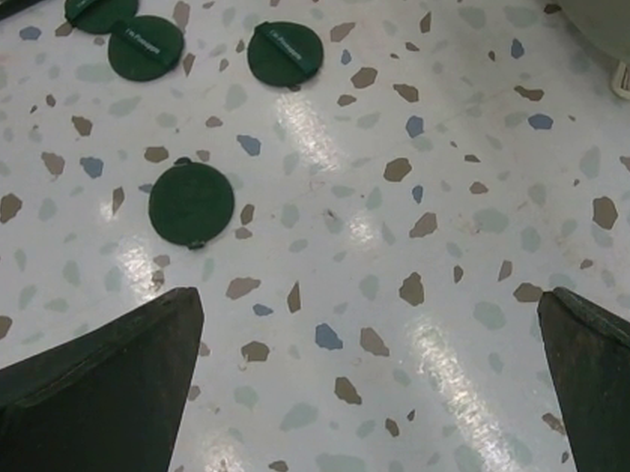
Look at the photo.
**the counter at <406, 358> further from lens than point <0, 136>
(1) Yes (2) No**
2

